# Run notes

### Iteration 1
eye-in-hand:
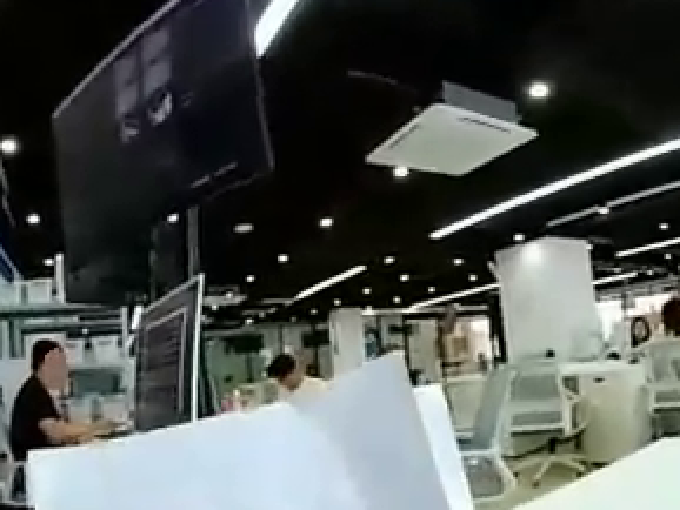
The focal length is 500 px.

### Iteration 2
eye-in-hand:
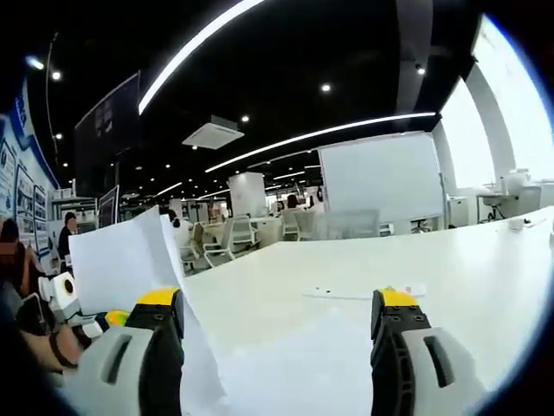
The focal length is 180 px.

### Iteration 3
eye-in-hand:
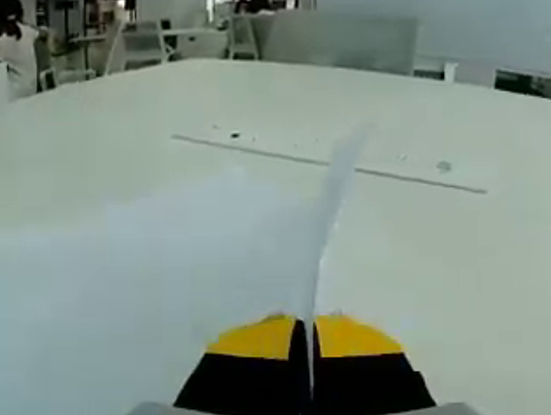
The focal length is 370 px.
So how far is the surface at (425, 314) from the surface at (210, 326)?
9 centimetres

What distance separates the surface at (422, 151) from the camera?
34 centimetres

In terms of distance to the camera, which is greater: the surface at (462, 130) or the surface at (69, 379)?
the surface at (462, 130)

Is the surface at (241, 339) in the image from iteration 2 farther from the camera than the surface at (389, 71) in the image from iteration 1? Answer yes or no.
no

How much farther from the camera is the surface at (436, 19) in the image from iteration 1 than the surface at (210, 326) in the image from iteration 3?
252 centimetres

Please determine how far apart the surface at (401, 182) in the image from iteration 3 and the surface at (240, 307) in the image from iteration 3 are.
17 centimetres

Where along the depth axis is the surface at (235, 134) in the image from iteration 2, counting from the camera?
336 centimetres

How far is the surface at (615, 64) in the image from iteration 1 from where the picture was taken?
285 centimetres

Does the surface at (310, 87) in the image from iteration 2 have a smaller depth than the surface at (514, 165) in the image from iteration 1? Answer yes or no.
yes

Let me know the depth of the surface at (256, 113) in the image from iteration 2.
316 centimetres

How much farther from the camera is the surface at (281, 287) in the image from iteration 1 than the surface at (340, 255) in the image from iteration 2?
492 centimetres

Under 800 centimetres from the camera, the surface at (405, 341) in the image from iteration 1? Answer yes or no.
yes

